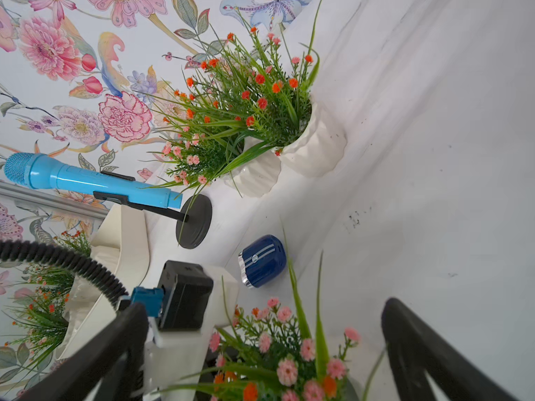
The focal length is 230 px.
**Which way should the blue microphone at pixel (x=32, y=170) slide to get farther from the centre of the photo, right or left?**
Left.

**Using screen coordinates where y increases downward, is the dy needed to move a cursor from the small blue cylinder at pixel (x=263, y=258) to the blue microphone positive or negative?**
Negative.

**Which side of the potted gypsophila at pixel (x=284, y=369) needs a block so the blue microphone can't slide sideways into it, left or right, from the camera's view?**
Left.

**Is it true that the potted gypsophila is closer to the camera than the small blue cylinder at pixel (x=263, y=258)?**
Yes.

